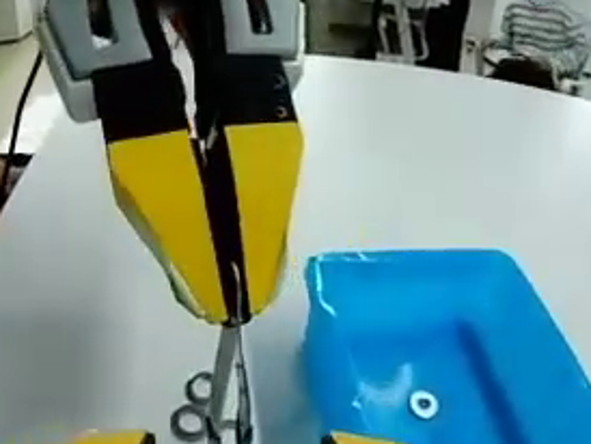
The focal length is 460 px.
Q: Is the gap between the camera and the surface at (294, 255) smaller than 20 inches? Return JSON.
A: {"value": true}
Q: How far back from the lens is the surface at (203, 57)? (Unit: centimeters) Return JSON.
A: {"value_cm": 12.1}
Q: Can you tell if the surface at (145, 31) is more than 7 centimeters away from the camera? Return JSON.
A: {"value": true}
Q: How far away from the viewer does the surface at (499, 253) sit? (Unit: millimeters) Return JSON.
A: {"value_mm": 239}
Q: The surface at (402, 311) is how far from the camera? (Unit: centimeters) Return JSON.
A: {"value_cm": 24.7}
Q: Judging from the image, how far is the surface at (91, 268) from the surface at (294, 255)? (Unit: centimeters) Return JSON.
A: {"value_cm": 13.1}
